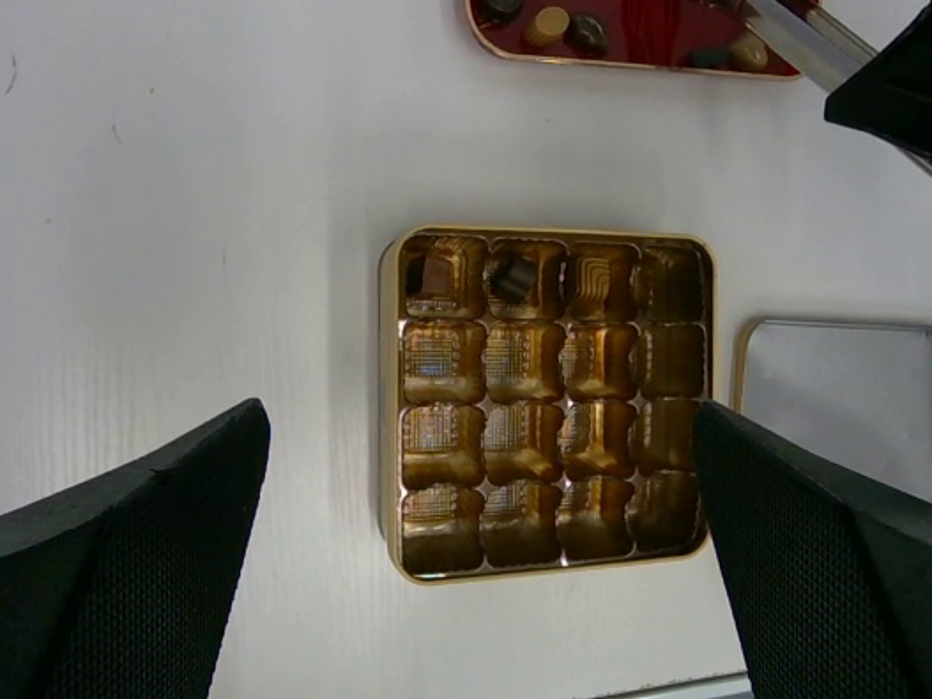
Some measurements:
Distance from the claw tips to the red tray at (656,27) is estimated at 0.37 m.
